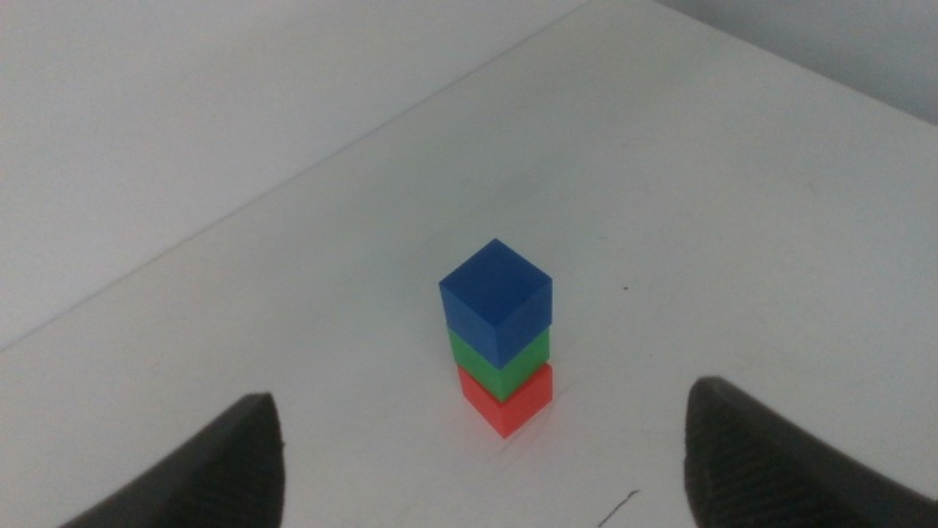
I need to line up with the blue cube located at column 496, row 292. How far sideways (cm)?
1.3 to the right
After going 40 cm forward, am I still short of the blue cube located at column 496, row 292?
no
